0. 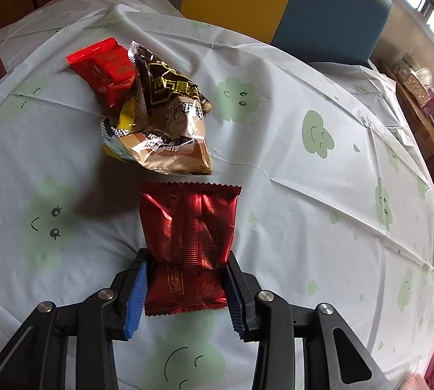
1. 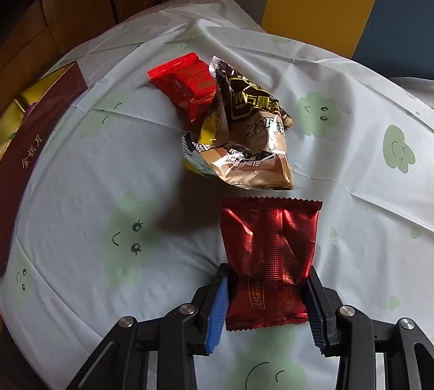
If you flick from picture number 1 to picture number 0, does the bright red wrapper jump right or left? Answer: left
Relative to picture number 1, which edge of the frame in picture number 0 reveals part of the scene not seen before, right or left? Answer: right
